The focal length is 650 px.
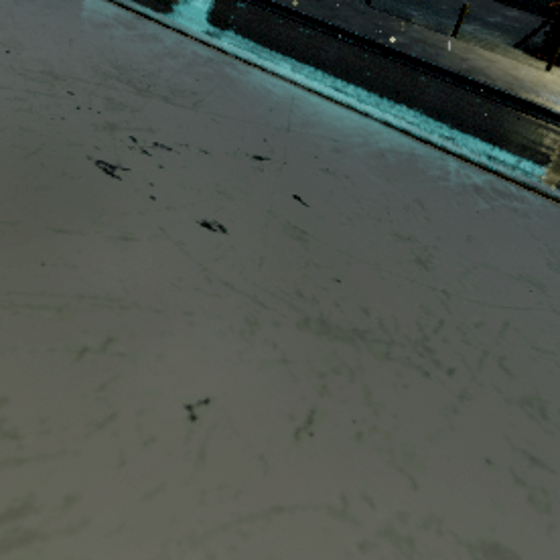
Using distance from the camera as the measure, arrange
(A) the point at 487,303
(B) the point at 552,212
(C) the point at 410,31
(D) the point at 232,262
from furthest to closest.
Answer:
(C) the point at 410,31, (B) the point at 552,212, (A) the point at 487,303, (D) the point at 232,262

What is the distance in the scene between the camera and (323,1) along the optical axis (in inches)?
921

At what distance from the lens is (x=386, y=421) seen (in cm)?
74

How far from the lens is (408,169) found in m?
1.32

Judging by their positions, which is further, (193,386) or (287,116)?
(287,116)

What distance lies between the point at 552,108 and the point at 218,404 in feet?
66.4

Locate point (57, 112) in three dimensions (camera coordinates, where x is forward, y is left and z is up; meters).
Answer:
(1.09, 0.39, 0.30)

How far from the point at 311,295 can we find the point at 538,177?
14748mm

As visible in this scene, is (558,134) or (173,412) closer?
(173,412)

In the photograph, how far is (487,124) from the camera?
16.6m

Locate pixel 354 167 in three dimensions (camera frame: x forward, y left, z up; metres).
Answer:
(1.25, -0.14, 0.22)

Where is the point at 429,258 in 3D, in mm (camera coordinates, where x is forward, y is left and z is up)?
(1044, -231, 42)

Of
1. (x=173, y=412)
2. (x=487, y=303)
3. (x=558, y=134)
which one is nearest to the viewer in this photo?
(x=173, y=412)

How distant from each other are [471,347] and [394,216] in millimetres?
314

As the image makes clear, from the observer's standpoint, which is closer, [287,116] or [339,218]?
[339,218]

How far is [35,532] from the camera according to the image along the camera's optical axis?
535mm

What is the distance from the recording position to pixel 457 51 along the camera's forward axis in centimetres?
2189

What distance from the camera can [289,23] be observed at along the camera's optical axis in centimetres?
2010

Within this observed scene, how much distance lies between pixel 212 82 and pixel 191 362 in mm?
883

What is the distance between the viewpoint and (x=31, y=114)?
106cm

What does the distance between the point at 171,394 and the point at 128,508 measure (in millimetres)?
128

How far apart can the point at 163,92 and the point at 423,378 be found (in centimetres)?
81

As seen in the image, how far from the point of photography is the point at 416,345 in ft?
2.81
